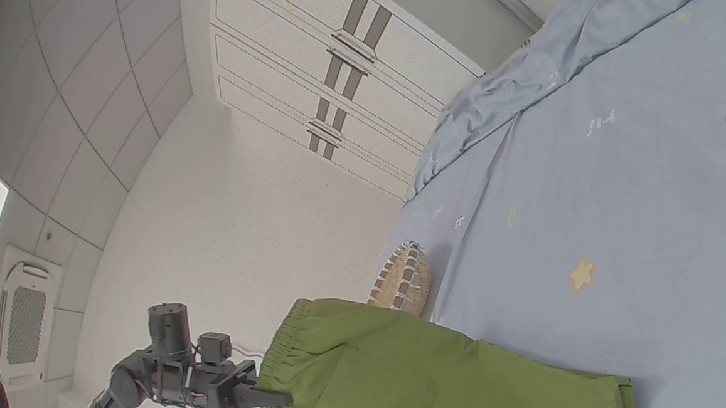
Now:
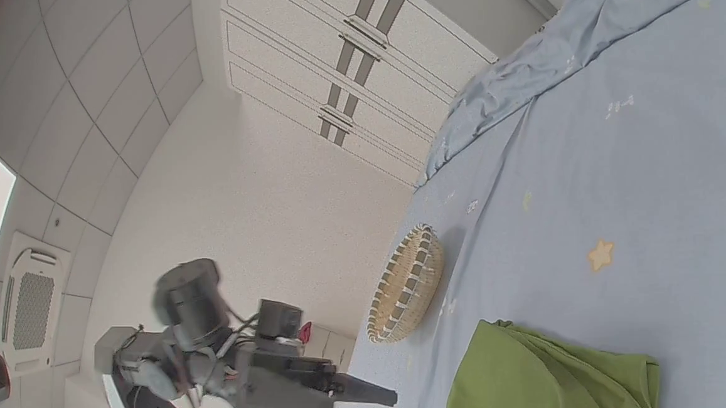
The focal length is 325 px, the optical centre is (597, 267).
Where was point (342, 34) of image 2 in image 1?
[330, 49]
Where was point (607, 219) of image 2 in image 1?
[587, 238]
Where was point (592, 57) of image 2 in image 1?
[575, 73]
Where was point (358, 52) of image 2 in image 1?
[346, 66]
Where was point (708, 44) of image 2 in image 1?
[688, 59]
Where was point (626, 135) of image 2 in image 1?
[607, 152]
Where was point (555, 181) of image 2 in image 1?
[538, 199]
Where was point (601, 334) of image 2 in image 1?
[582, 354]
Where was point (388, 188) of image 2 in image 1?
[377, 202]
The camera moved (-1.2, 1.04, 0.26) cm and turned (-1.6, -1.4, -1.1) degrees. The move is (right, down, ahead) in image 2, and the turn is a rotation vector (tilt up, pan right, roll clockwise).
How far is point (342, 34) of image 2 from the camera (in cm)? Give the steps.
Match in image 1: (330, 49)
Lens distortion: too large to triangulate
Depth: about 106.7 cm
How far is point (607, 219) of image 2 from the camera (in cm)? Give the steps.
Match in image 1: (587, 238)
Lens distortion: small
Corrected for the turn = (587, 238) rotated by (1.6, 1.4, 1.1) degrees = (596, 229)
Shift in x = 596 - 607 = -11 px
Pixels from centre = 596 - 597 = -1 px
Depth = (focal length * move right - pixels from centre * move ahead) / shift = (325 * (-1.2) - (-1) * 0.26) / (-11) = (-390 - (-0.26)) / (-11) = -389.74 / (-11) = 35.4 cm
